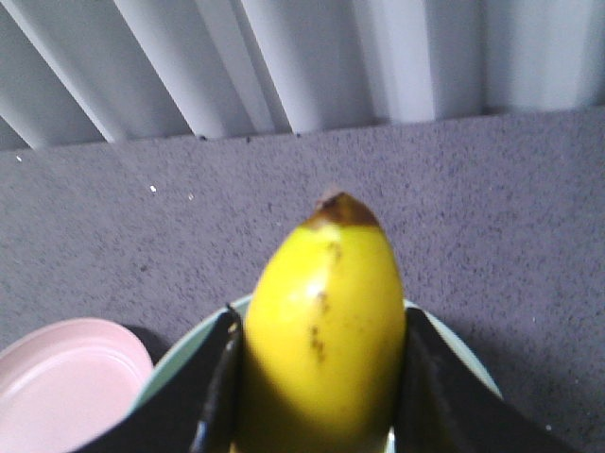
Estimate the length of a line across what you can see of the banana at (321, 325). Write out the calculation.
Real size ≈ 3.3 cm
Edge pixels: (244, 318), (403, 333)
Size in the image = √((403 - 244)² + (333 - 318)²) = 160 px
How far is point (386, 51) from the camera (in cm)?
44.0
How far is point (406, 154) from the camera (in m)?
0.45
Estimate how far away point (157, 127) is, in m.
0.61
